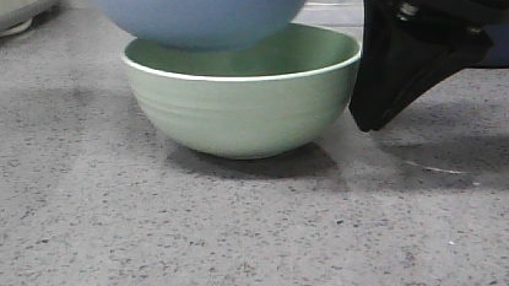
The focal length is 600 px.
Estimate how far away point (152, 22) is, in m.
0.28
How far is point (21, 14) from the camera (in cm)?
59.0
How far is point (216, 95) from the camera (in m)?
0.28
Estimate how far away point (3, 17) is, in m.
0.56
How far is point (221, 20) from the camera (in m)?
0.28
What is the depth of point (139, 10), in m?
0.28
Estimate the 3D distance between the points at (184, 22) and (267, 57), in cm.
12.3
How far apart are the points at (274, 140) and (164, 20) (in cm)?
7.7
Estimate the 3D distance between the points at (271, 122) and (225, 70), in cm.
12.1
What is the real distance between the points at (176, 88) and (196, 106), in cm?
1.2
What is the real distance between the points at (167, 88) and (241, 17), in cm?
4.8
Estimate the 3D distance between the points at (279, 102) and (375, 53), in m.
0.06
